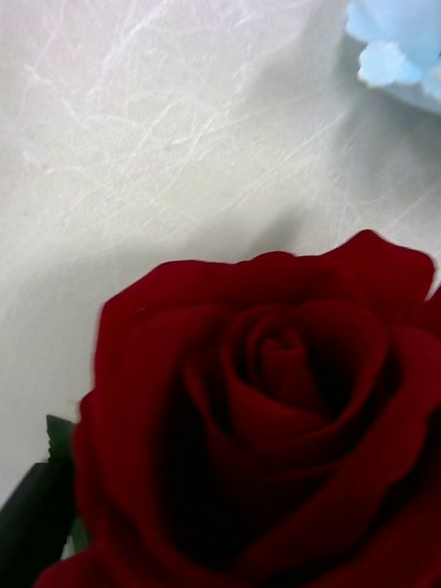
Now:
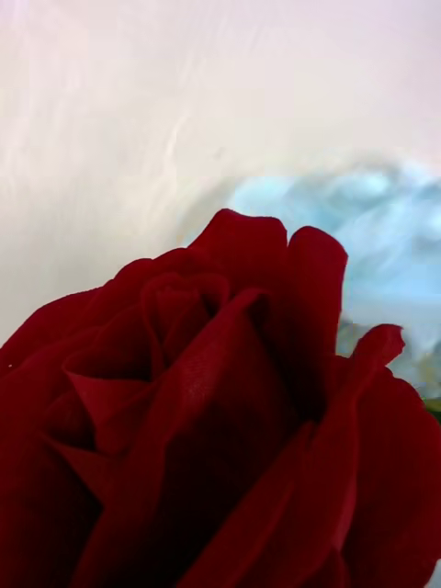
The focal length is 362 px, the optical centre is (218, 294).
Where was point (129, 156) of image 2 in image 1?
out of view
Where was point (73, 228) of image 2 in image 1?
out of view
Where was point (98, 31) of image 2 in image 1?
out of view
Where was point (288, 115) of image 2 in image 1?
out of view
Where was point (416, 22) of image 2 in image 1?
out of view
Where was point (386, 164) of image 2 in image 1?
out of view
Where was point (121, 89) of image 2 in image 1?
out of view
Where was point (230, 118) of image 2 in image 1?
out of view
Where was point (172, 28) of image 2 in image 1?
out of view
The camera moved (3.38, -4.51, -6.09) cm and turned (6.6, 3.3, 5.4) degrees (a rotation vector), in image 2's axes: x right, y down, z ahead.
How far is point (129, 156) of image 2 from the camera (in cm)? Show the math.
In image 1: out of view, so can't triangulate
Depth ≈ 13.7 cm
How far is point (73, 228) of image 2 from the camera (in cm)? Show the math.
In image 1: out of view, so can't triangulate
Depth ≈ 13.7 cm
